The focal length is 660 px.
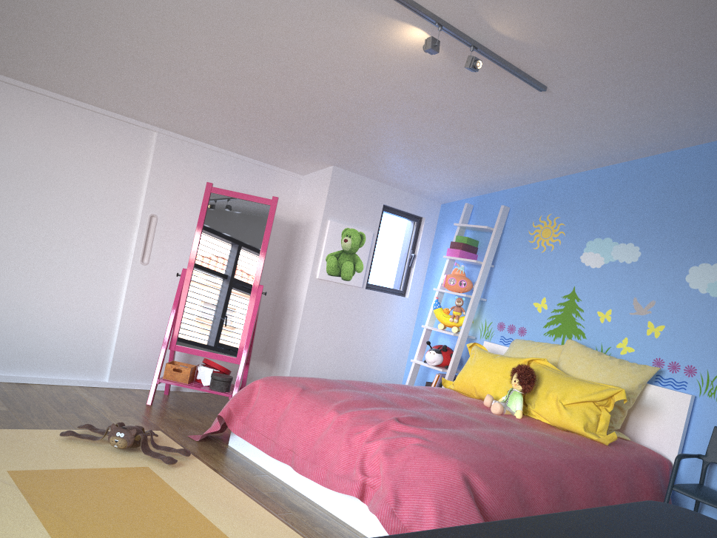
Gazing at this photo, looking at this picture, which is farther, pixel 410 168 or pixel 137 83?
pixel 410 168

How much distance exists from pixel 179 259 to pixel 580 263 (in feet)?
9.17

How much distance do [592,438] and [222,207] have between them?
2.70 meters

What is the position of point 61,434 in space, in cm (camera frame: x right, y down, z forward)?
(-142, 79, 308)

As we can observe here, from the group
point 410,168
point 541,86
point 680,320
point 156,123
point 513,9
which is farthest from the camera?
point 410,168

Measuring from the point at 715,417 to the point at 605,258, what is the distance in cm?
122

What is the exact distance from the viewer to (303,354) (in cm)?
491

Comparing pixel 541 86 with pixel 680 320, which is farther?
pixel 680 320

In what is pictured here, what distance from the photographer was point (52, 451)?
291 cm

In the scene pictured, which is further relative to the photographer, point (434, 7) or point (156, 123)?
point (156, 123)

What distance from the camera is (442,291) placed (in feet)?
16.8

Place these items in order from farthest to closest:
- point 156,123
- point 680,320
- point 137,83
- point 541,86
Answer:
point 156,123 > point 680,320 > point 137,83 > point 541,86

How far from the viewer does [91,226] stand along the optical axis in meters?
4.19

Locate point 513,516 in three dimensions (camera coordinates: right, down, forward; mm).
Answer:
(635, 1017, 2633)

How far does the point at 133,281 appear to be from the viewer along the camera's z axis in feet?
14.4

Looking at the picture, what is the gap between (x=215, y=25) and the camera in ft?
10.3

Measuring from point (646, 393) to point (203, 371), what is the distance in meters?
2.81

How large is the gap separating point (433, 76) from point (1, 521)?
9.11 ft

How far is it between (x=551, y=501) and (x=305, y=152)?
285cm

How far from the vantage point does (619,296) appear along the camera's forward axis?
14.2 ft

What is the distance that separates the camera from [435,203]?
5615mm

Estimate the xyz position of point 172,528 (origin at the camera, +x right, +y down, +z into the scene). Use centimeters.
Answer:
(-69, 96, 237)

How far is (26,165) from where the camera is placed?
12.8 ft
